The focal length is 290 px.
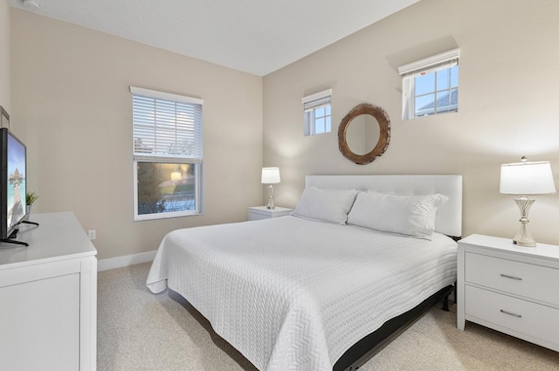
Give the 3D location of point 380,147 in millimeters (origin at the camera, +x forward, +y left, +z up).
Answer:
(3146, -1111, 417)

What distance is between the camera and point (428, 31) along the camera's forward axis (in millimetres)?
2736

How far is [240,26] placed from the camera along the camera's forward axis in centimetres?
315

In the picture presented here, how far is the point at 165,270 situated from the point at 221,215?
181 centimetres

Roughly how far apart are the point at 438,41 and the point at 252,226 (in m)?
2.50

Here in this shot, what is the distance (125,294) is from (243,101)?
3164 millimetres

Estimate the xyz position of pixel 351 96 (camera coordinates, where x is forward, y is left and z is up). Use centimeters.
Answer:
(346, -87, 109)

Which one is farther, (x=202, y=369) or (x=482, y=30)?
(x=482, y=30)

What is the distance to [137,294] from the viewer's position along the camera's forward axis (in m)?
2.70

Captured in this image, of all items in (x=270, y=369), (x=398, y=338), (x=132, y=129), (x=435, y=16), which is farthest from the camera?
(x=132, y=129)

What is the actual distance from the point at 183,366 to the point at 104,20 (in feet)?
11.2

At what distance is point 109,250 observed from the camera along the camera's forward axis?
341 cm

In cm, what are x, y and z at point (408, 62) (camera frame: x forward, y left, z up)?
(289, -131, 125)

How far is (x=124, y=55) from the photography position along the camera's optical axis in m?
3.41

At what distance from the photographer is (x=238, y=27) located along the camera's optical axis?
3169 mm

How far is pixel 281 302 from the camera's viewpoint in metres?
1.40

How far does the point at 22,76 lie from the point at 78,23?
32.2 inches

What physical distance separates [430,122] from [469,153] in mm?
470

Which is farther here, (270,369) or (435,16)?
(435,16)

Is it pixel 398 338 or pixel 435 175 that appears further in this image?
pixel 435 175

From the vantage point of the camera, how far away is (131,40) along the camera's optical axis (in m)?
3.45

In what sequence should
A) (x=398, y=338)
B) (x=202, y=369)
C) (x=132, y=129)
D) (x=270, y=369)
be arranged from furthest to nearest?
(x=132, y=129), (x=398, y=338), (x=202, y=369), (x=270, y=369)

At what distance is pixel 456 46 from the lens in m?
2.56
